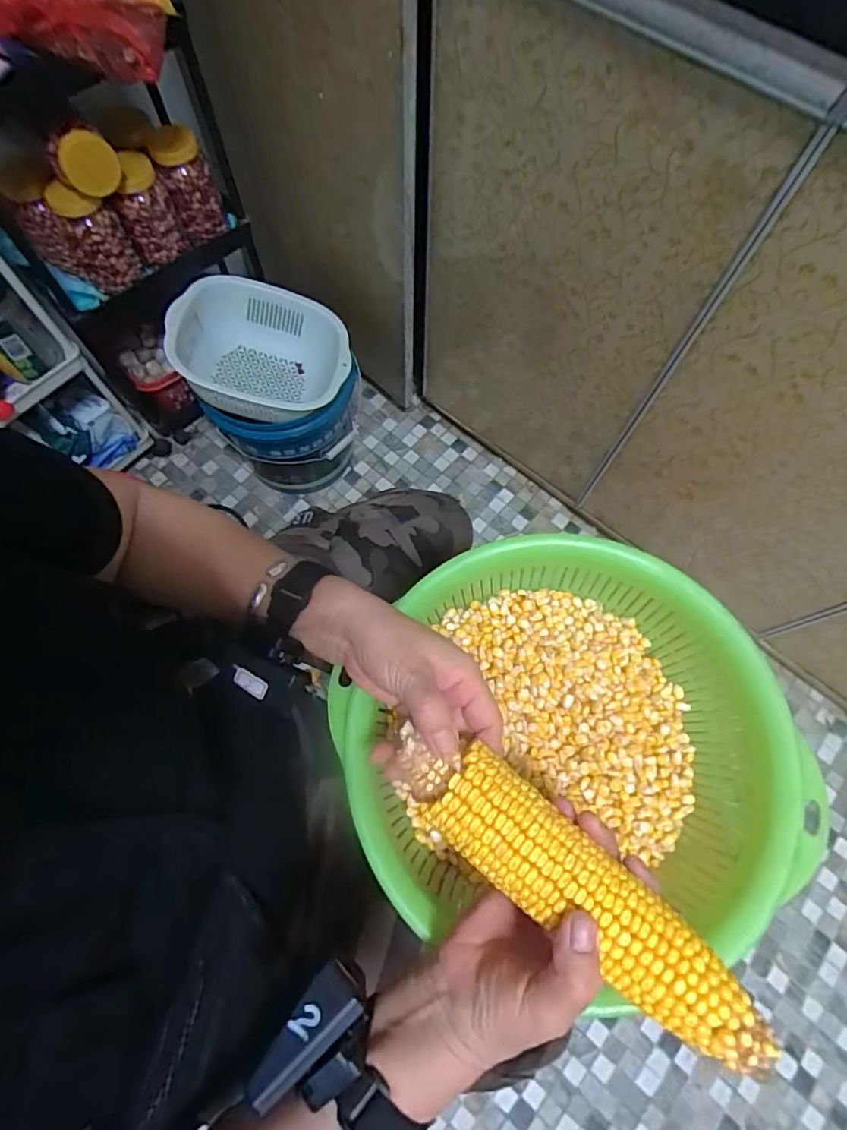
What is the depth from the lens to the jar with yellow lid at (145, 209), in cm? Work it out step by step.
Edge pixels: (117, 151), (171, 262)
Actual span parallel to the image plane: about 19.4 cm
Apparent span = sqrt((171 - 117)^2 + (262 - 151)^2) = 123 px
Focal length: about 530 px
Depth = focal length * actual span / apparent span = 530 * 19.4 / 123 = 83.6 cm
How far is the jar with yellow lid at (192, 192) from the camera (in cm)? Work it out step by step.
Edge pixels: (162, 125), (213, 238)
Actual span parallel to the image plane: about 20.1 cm
Apparent span = sqrt((213 - 162)^2 + (238 - 125)^2) = 124 px
Depth = focal length * actual span / apparent span = 530 * 20.1 / 124 = 85.9 cm
